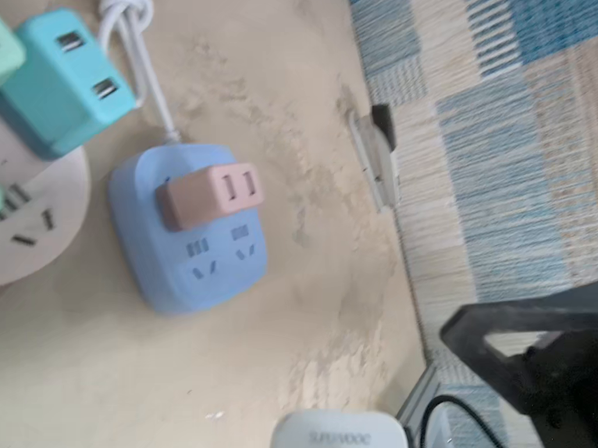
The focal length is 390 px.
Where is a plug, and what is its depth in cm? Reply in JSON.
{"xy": [66, 96], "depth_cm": 15.1}
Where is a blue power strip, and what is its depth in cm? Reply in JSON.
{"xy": [194, 267], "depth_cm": 24.3}
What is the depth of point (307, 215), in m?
0.428
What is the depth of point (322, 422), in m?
0.091
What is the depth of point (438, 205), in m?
0.708
